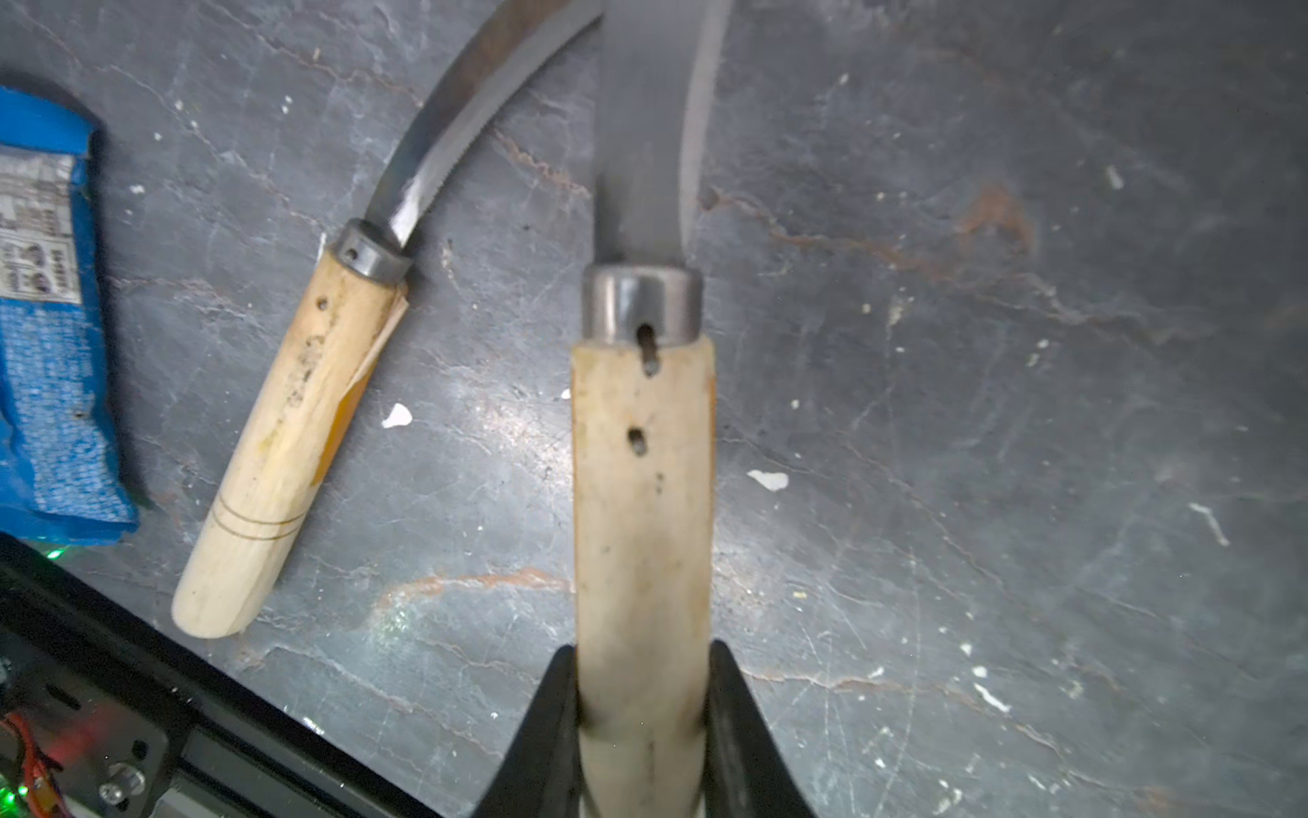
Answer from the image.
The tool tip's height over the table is 2.0 in.
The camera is 5.1 in above the table.
